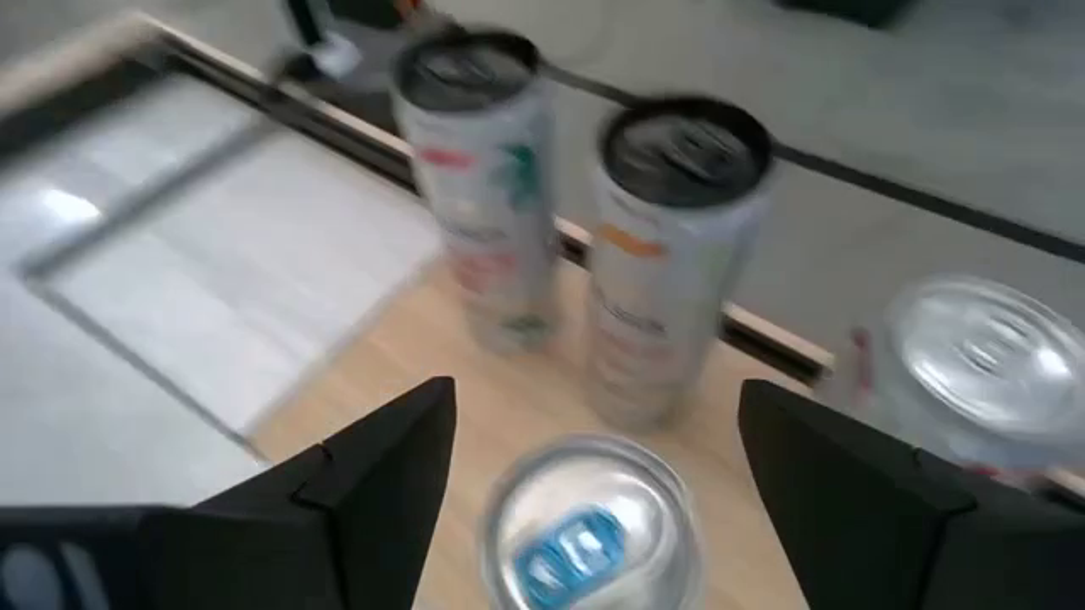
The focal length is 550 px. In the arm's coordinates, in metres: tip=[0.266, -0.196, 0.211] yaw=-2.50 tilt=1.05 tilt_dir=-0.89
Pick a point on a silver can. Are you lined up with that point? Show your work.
Silver can: pixel (977, 354)
Spot straight below the gripper: below the image
Gap right in the image ≈ 0.111 m
Gap up in the image ≈ 0.036 m
Image right, in the arm's axes = (cos(yaw), sin(yaw)) = (cos(-2.50), sin(-2.50)) = (-0.801, -0.598)
Image up, in the arm's axes = (-sin(yaw), cos(yaw)) = (0.598, -0.801)
Move = gap right × image right + gap up × image up = 0.111 × (-0.801, -0.598) + 0.036 × (0.598, -0.801) = (-0.067, -0.095) m
New position = tip + move = (0.266, -0.196) + (-0.067, -0.095) = (0.199, -0.291) m
Distance to move = √((-0.067)² + (-0.095)²) = 0.116 m
Lined up (within 0.02 m)? 0.116 ≥ 0.02, so no
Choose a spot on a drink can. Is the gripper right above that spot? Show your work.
Drink can: pixel (684, 146)
Spot straight below the gripper: below the image
Gap right in the image ≈ 0.030 m
Gap up in the image ≈ 0.090 m
Image right, in the arm's axes = (cos(yaw), sin(yaw)) = (cos(-2.50), sin(-2.50)) = (-0.801, -0.598)
Image up, in the arm's axes = (-sin(yaw), cos(yaw)) = (0.598, -0.801)
Move = gap right × image right + gap up × image up = 0.030 × (-0.801, -0.598) + 0.090 × (0.598, -0.801) = (0.030, -0.090) m
New position = tip + move = (0.266, -0.196) + (0.030, -0.090) = (0.296, -0.286) m
Distance to move = √(0.030² + (-0.090)²) = 0.095 m
Lined up (within 0.02 m)? 0.095 ≥ 0.02, so no
